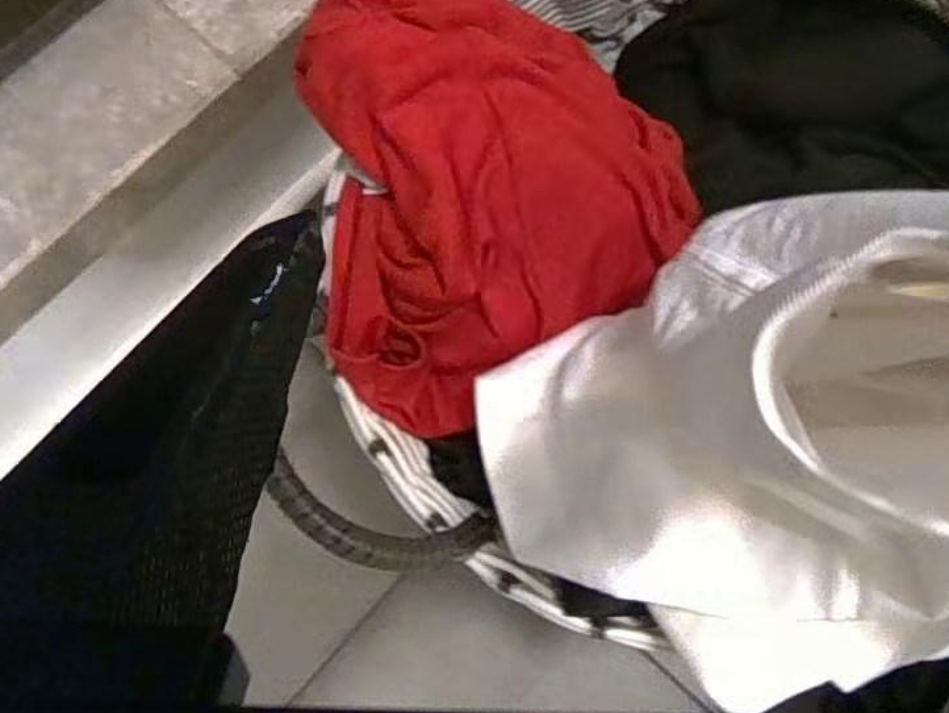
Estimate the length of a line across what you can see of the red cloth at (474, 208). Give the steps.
Real size ≈ 18.1 cm
Edge pixels: (321, 0), (563, 329)
Size in the image = √((563 - 321)² + (329 - 0)²) = 408 px
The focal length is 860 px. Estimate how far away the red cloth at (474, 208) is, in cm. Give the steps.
Depth = focal length · real size / size in the image = 860 · 18.1 / 408 = 38.2 cm
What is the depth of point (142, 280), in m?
0.56
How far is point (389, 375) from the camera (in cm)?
38.9
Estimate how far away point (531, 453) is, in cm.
35.3
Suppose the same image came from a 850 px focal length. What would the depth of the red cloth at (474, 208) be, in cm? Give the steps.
Depth = focal length · real size / size in the image = 850 · 18.1 / 408 = 37.7 cm
